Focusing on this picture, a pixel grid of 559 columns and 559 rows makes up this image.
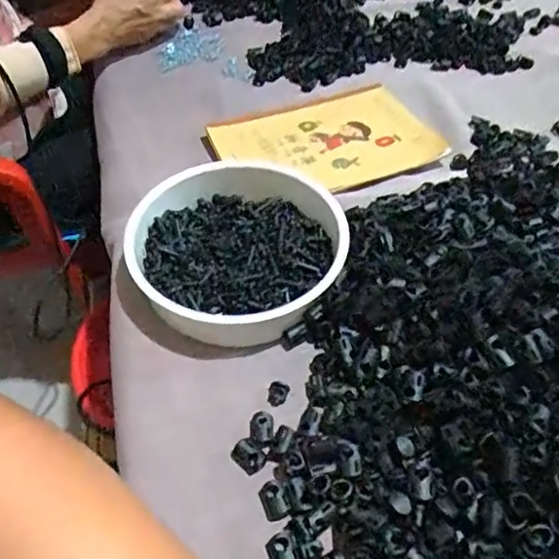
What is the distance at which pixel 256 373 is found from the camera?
0.396m

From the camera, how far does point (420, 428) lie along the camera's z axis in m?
0.340

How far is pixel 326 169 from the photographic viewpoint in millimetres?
542

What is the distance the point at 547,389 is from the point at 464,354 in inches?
1.85

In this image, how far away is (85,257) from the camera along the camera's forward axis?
78.9cm

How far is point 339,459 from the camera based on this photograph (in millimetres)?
343

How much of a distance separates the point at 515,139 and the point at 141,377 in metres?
0.430

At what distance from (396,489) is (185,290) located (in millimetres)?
195

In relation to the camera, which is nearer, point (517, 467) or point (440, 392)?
point (517, 467)

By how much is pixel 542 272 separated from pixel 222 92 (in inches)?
16.02

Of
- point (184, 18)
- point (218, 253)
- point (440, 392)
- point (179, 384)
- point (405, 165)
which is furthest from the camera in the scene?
point (184, 18)

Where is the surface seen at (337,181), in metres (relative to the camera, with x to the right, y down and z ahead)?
(0.053, -0.091, 0.528)

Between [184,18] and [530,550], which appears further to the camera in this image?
[184,18]

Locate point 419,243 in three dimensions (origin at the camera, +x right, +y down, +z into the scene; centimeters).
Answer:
(10.3, -2.7, 42.7)

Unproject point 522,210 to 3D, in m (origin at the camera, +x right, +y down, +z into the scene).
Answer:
(0.195, -0.057, 0.470)

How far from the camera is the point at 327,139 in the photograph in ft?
1.872

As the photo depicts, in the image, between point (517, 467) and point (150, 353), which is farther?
point (150, 353)

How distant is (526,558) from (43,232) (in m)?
0.649

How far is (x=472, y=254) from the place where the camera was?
1.322 feet

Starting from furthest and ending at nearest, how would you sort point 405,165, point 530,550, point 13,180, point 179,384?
1. point 13,180
2. point 405,165
3. point 179,384
4. point 530,550

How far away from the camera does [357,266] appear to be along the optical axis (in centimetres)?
41.1

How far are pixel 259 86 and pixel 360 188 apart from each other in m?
0.212

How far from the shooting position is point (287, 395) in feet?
1.256
